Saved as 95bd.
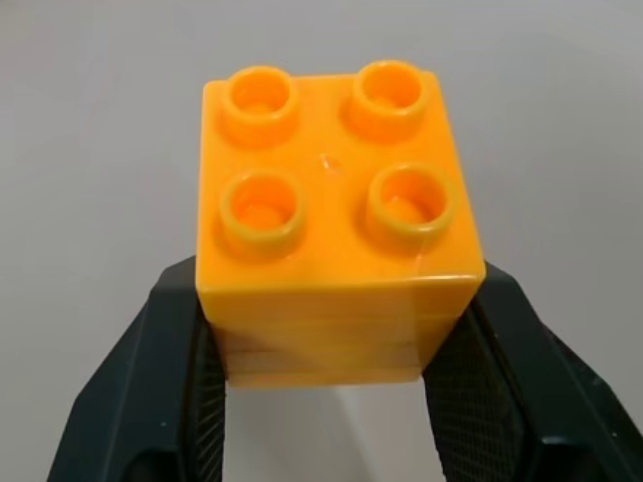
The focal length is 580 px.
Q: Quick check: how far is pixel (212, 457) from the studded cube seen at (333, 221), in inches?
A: 1.3 in
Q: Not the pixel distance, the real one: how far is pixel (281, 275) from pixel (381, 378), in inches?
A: 1.3 in
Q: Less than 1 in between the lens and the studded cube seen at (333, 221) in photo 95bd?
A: no
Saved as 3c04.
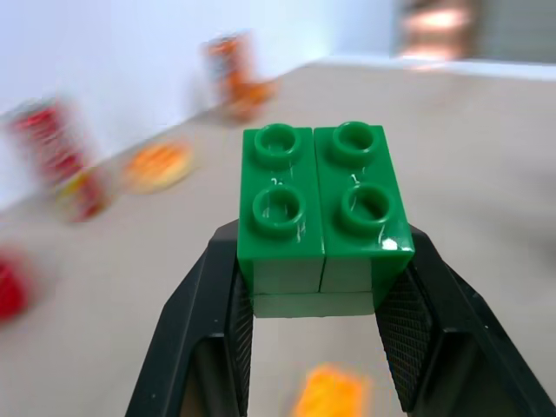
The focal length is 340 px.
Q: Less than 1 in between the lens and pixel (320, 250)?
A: no
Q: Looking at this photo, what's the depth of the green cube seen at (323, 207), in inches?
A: 2.8 in
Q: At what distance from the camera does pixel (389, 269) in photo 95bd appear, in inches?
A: 2.7 in
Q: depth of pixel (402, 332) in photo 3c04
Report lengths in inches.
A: 2.8 in
